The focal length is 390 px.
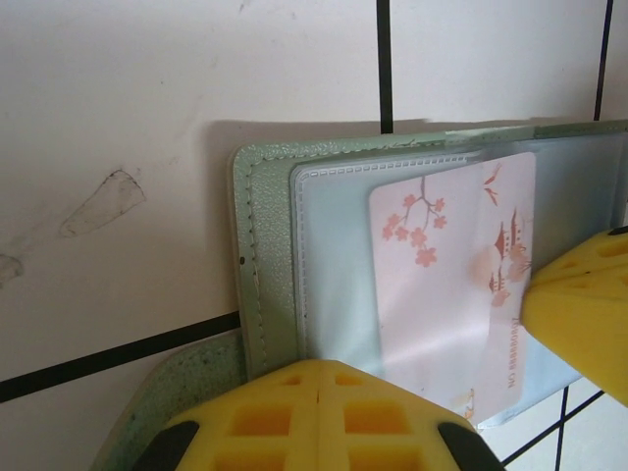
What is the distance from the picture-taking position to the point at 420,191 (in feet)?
0.313

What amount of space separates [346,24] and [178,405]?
0.089 m

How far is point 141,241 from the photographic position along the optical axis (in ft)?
0.236

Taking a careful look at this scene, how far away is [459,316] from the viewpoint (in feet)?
0.363

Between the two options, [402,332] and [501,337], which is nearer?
[402,332]

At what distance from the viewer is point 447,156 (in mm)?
99

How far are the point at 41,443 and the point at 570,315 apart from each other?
129 millimetres

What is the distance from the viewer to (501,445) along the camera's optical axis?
6.08 inches

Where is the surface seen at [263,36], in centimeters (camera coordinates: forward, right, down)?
(7.6, -1.0, -4.0)

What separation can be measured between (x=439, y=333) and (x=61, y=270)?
0.091 meters

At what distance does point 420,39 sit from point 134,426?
108mm

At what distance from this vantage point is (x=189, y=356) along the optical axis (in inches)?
3.15

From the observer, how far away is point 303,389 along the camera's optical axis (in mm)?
76

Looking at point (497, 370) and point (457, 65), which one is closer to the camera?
point (457, 65)

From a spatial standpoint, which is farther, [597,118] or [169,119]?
[597,118]

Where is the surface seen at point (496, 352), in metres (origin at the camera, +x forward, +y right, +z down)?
(0.123, 0.059, 0.037)

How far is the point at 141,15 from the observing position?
0.066m

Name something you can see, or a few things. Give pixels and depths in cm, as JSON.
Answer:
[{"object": "pale whitish card", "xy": [451, 276], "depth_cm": 10.5}]
